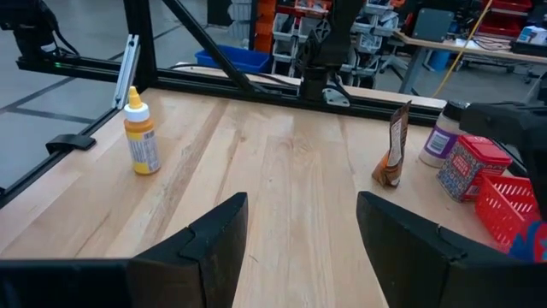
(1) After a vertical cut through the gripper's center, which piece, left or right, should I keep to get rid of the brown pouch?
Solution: left
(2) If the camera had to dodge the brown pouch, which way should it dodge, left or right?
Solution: left
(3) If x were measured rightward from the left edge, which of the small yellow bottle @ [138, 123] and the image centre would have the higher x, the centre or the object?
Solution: the centre
